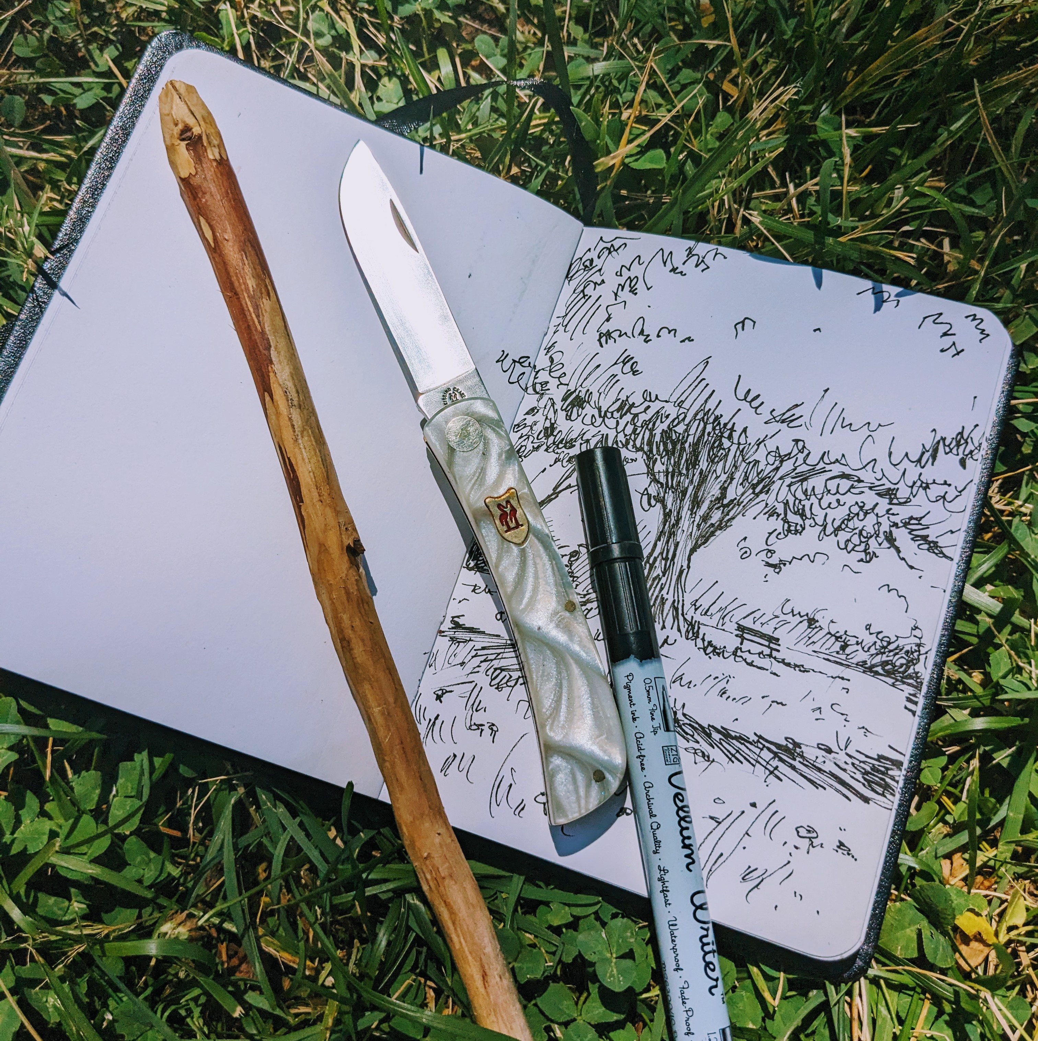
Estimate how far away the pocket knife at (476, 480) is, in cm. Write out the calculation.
Edges: (360, 140), (596, 806)
True span across the line of sight: about 15.4 cm
Span in the image = sqrt((596 - 360)^2 + (806 - 140)^2) = 707 px
Focal length: about 1050 px
Depth = focal length * true span / span in the image = 1050 * 15.4 / 707 = 22.9 cm
